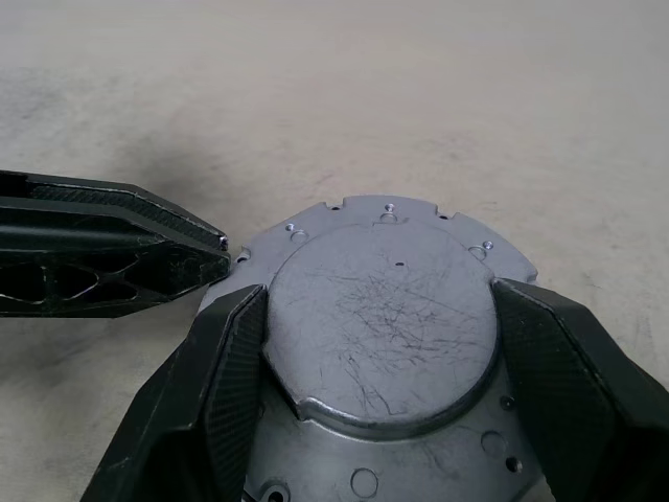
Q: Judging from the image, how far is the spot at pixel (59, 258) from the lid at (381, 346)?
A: ~7.2 centimeters
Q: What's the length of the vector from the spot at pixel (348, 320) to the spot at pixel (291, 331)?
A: ~1.3 centimeters
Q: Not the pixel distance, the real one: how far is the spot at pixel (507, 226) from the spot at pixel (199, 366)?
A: ~13.5 centimeters
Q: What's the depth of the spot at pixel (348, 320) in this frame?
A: ~9.5 centimeters
